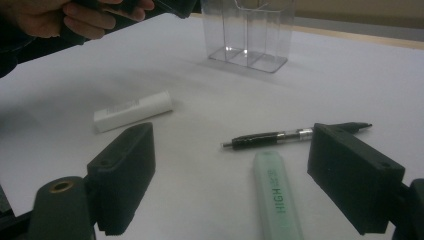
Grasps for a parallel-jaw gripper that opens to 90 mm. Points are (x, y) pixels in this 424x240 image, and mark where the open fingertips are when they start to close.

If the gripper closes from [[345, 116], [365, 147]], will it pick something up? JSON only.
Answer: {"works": true}

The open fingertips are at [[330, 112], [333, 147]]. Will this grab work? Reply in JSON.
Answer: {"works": false, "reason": "slips"}

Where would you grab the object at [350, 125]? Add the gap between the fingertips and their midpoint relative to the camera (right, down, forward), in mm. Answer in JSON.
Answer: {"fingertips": [[349, 120], [364, 141]], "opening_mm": 30, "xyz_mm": [146, 11, 217]}

